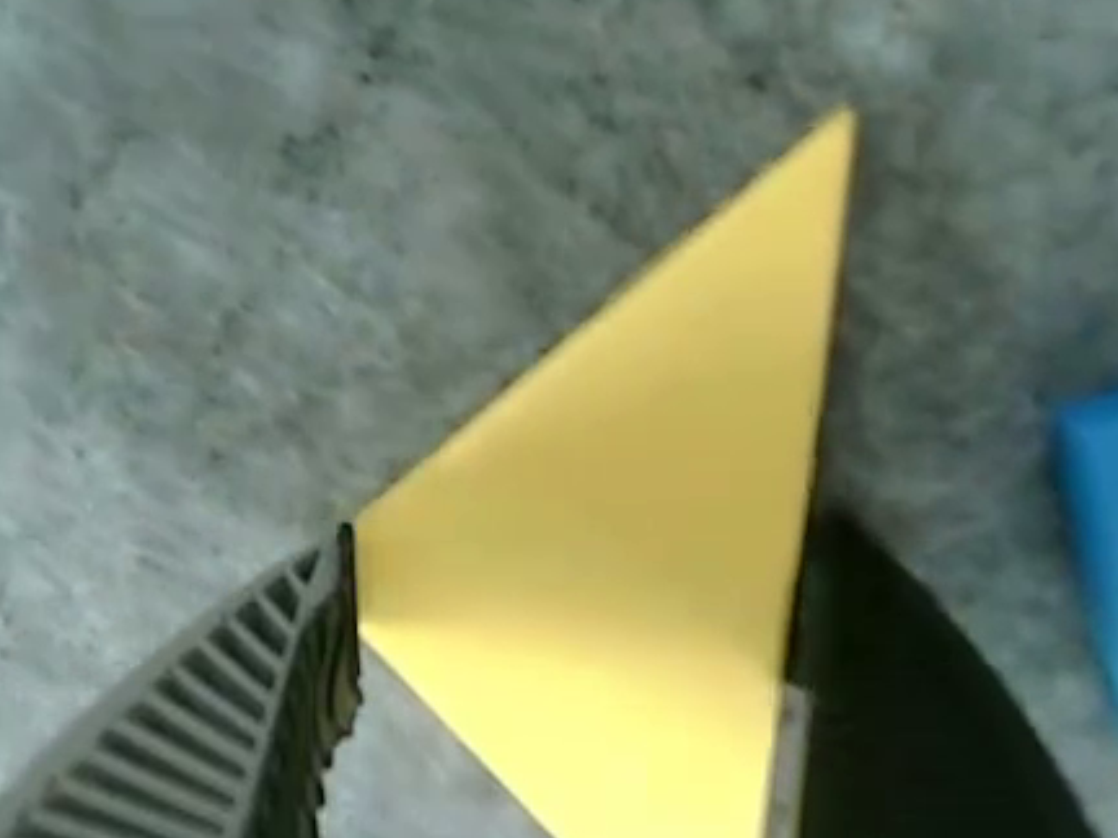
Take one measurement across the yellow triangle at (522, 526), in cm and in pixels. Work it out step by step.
Real span ≈ 4.0 cm
Opposite edges: (371, 506), (796, 563)
Span in the image = sqrt((796 - 371)^2 + (563 - 506)^2) = 429 px
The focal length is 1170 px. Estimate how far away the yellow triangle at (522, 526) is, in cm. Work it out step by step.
Distance from the camera = focal length * real span / span in the image = 1170 * 4.0 / 429 = 10.9 cm
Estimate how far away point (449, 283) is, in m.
0.105
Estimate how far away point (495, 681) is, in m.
0.113
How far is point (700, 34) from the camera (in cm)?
9.6
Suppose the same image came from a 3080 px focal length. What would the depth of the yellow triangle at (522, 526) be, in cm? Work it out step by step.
Distance from the camera = focal length * real span / span in the image = 3080 * 4.0 / 429 = 28.7 cm
